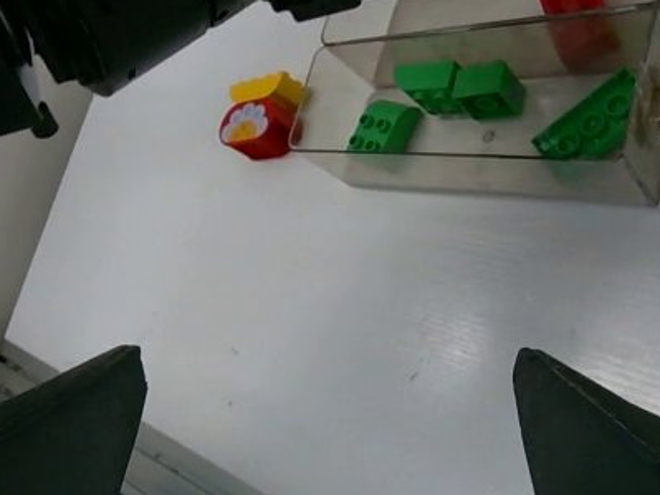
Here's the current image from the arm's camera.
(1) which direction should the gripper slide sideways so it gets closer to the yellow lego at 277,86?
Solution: left
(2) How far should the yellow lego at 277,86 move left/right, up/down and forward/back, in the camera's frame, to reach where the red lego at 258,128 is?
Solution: left 1.4 centimeters / down 3.3 centimeters / back 0.2 centimeters
